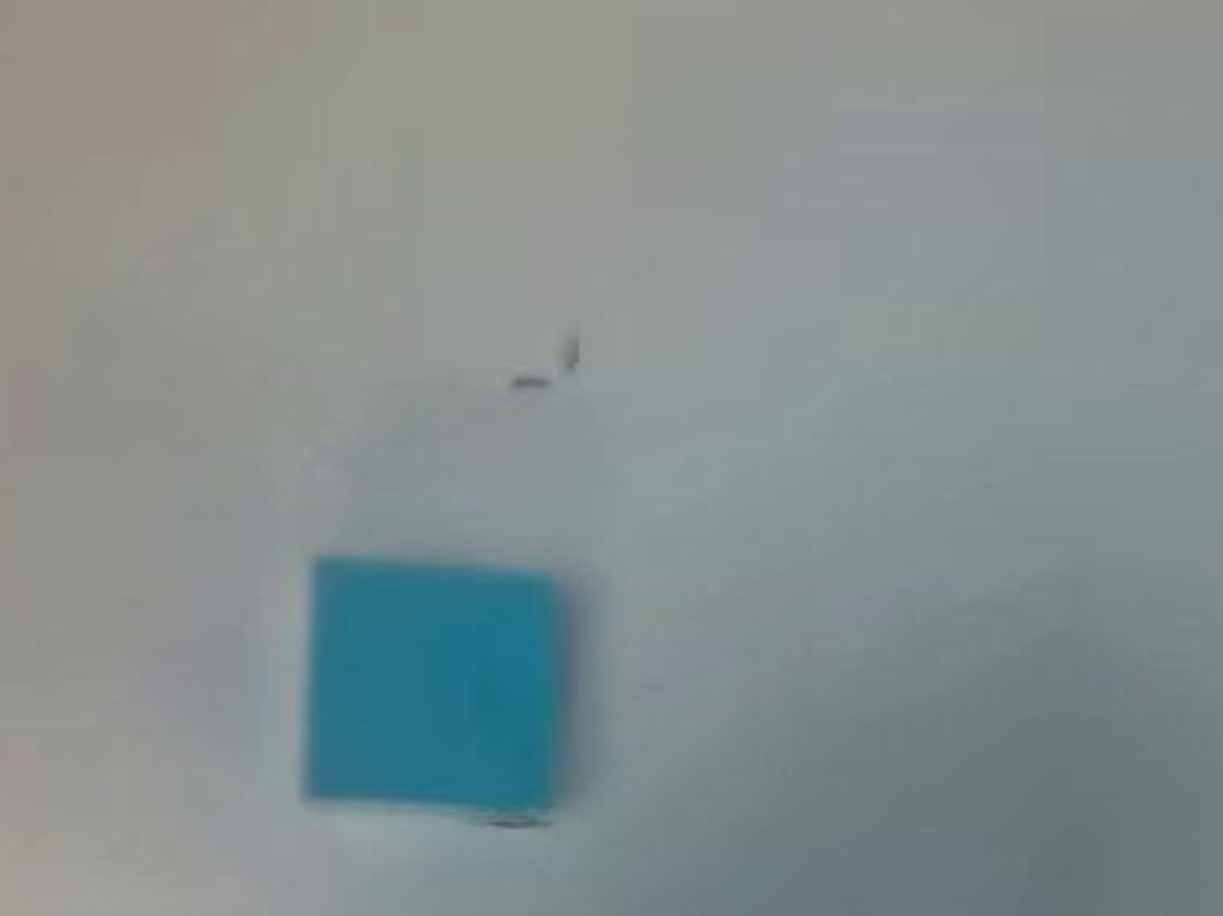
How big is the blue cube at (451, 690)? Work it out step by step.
Real size ≈ 4.2 cm
Edge pixels: (308, 682), (567, 697)
Size in the image = sqrt((567 - 308)^2 + (697 - 682)^2) = 259 px
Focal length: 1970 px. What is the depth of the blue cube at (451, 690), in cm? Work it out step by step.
Depth = focal length * real size / size in the image = 1970 * 4.2 / 259 = 31.9 cm
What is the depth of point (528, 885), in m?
0.369
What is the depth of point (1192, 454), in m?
0.412
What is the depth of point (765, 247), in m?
0.396
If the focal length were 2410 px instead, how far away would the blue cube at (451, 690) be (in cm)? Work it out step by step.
Depth = focal length * real size / size in the image = 2410 * 4.2 / 259 = 39.1 cm
